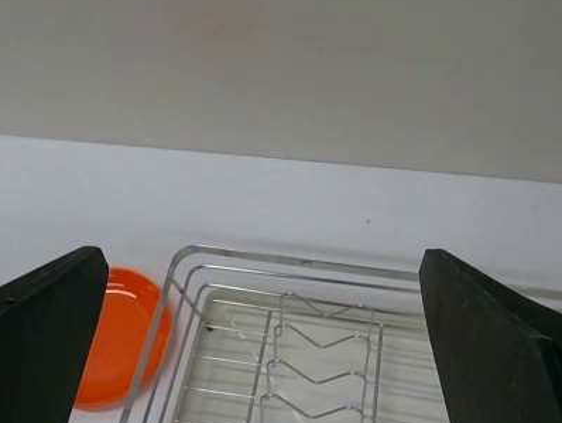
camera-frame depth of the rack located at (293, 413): 51.6 centimeters
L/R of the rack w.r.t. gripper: right
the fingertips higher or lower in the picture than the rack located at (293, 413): higher
